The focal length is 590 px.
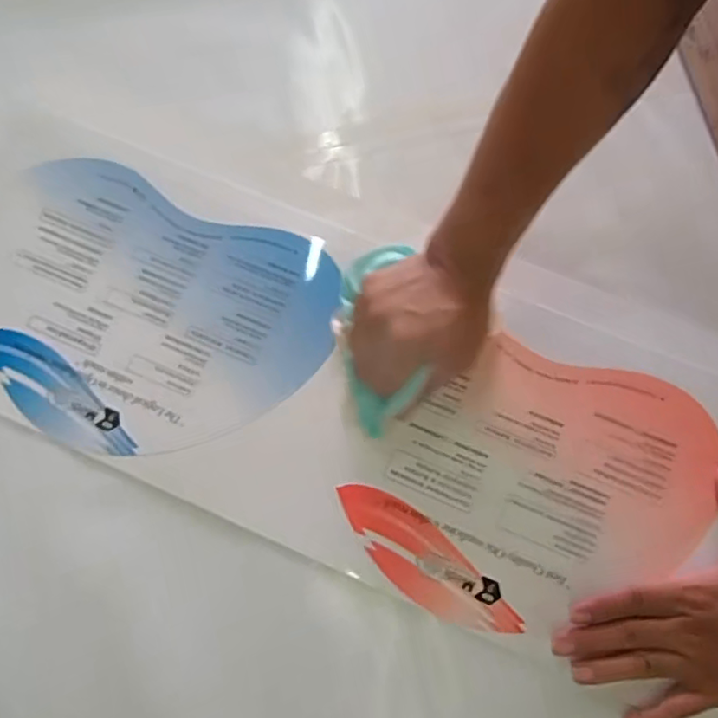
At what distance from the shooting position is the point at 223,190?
51.8 centimetres

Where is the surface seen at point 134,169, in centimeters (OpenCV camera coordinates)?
(-18.4, -15.8, 53.2)

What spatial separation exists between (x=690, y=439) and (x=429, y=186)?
0.29 metres

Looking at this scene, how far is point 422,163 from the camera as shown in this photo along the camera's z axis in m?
0.51

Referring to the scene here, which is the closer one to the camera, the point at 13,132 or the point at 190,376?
the point at 190,376

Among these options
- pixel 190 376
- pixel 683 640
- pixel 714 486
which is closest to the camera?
pixel 683 640

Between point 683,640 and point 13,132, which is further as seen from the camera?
point 13,132

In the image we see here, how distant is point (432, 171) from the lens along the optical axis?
505mm

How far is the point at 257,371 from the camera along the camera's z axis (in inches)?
18.41

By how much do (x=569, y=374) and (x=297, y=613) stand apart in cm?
26.2

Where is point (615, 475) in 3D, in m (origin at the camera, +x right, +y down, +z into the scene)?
(0.190, 0.086, 0.408)

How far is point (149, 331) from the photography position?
0.49m

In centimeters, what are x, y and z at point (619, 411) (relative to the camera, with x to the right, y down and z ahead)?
(19.9, 4.0, 42.1)

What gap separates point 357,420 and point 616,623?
229 mm

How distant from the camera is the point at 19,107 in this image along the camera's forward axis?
0.55 metres

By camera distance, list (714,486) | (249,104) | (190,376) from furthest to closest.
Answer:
1. (249,104)
2. (190,376)
3. (714,486)

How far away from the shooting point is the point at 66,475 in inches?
18.37

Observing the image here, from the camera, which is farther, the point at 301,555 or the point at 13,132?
the point at 13,132

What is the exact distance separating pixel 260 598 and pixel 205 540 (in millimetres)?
59

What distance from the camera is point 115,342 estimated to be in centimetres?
49.4

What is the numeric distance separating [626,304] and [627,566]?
0.20 m

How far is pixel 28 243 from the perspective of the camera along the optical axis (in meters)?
0.53

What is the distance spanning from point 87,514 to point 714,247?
53.1cm
